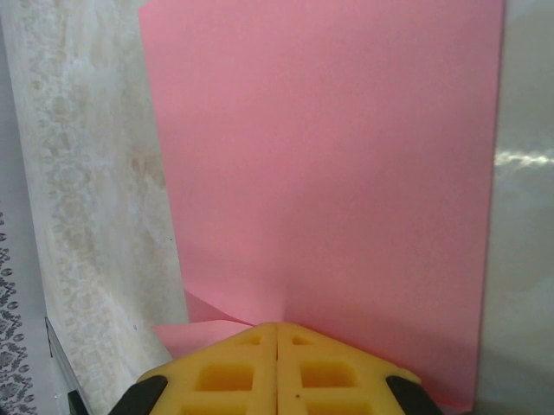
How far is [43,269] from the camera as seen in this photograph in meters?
0.491

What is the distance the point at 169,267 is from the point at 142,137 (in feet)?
0.196

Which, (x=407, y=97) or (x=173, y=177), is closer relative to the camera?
(x=407, y=97)

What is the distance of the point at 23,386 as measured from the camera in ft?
1.889

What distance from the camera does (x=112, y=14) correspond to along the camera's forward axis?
0.159 m

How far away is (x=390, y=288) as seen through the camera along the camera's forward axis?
0.069 meters

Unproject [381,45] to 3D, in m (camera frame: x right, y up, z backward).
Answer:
(0.020, 0.031, -0.063)

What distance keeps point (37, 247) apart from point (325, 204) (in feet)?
1.868

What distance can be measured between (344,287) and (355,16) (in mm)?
57

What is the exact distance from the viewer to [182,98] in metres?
0.118

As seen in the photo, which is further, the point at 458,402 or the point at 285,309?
the point at 285,309

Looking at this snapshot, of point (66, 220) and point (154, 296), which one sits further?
point (66, 220)

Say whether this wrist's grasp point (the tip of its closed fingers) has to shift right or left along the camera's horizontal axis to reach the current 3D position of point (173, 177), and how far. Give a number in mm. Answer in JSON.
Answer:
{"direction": "left", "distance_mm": 41}

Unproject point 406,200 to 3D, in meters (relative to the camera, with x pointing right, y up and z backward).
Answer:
(0.024, 0.002, -0.064)

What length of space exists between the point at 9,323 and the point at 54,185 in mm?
369

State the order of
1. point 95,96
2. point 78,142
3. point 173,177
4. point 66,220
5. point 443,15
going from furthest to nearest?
point 66,220 > point 78,142 > point 95,96 > point 173,177 > point 443,15

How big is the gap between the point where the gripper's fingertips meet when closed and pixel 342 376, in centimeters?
2.6

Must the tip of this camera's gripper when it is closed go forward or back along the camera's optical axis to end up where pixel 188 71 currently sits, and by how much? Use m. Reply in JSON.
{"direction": "forward", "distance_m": 0.020}

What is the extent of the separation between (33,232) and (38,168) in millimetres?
202

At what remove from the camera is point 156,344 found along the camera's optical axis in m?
0.177

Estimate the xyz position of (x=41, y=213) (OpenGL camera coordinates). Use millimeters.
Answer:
(-299, -3, -427)

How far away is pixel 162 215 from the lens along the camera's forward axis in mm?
148

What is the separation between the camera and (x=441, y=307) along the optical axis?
0.203ft

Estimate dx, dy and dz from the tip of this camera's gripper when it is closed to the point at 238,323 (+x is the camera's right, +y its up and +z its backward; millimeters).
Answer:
(-13, -1, -18)

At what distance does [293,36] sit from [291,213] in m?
0.042

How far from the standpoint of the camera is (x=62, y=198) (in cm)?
31.0

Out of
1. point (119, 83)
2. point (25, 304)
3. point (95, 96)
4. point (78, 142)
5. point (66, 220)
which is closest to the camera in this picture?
point (119, 83)
